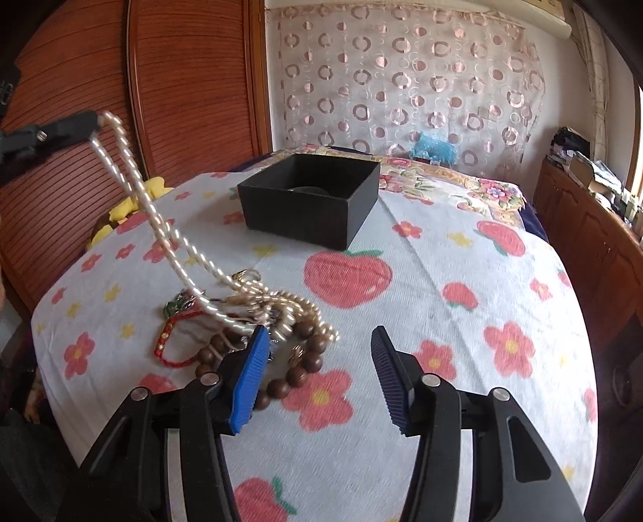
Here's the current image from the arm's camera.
### How far back from the lens is the spot at pixel (x=457, y=178)?
1109 mm.

### For this image, determine the depth of the spot at pixel (x=160, y=124).
694 mm.

### Find the difference in distance from the camera, the spot at pixel (x=349, y=272) versus the spot at pixel (x=494, y=362).
80 mm.

### Find the depth of the spot at pixel (x=141, y=374).
142 mm.

### The spot at pixel (x=365, y=302) and the spot at pixel (x=140, y=223): which is further from the camera?
The spot at pixel (x=140, y=223).

### Find the real distance, not the image one, between the spot at pixel (x=160, y=124) and the spot at pixel (x=457, y=178).
1428 mm.

